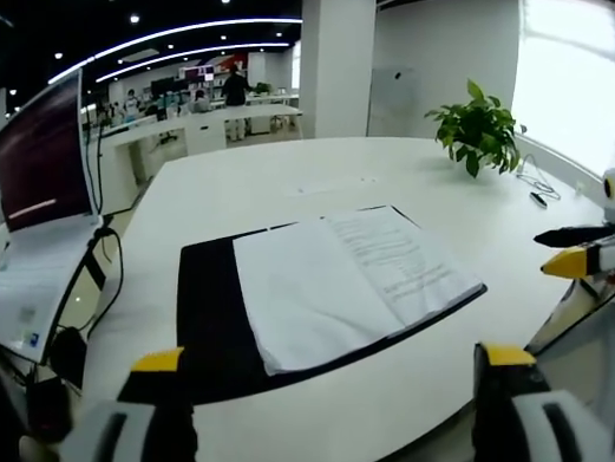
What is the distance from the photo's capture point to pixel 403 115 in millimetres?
2918

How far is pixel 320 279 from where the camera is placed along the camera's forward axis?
379 mm

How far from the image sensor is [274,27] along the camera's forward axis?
4649 mm

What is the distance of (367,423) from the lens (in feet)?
0.65

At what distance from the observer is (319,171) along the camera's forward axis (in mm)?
786

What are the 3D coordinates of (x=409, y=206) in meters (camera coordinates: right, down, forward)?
(0.255, -0.064, 0.591)

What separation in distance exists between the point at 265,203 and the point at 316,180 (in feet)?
0.66

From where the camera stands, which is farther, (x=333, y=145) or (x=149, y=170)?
(x=149, y=170)

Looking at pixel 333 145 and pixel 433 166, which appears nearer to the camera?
pixel 433 166

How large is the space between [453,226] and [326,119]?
2592 millimetres

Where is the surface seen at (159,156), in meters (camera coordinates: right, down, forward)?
(-2.593, -1.289, 3.649)

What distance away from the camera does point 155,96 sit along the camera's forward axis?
4.07m

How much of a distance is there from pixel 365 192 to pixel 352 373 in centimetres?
49.9

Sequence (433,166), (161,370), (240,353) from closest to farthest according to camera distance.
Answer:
1. (161,370)
2. (240,353)
3. (433,166)

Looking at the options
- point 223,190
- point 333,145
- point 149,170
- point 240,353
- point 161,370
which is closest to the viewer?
point 161,370

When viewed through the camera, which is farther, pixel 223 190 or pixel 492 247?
pixel 223 190

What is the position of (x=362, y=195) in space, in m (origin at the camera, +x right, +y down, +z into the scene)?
(0.145, -0.094, 0.640)

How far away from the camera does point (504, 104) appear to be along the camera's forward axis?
1.60m

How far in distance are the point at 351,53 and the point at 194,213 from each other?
9.266 feet

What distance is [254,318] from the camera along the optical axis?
1.061 feet

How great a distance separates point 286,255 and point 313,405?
257mm

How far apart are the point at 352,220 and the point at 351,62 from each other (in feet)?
9.12

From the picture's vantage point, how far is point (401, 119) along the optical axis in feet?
9.73
